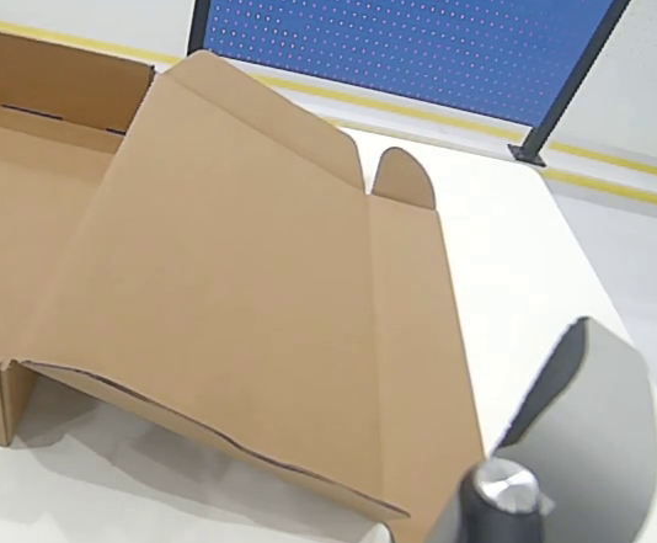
distance point (311, 253) to point (31, 113) (metres):
0.28
point (396, 108) depth (metres):
2.66
point (361, 86) depth estimate (metres):
2.60
point (619, 197) camera distance (metres):
2.66
Euclidean distance point (46, 336) to point (619, 197) (metres):
2.75
closer to viewer point (620, 291) vs point (31, 113):
point (31, 113)
point (311, 253) distance from viewpoint (metres):
0.43
point (46, 336) camera depth (metres):
0.25
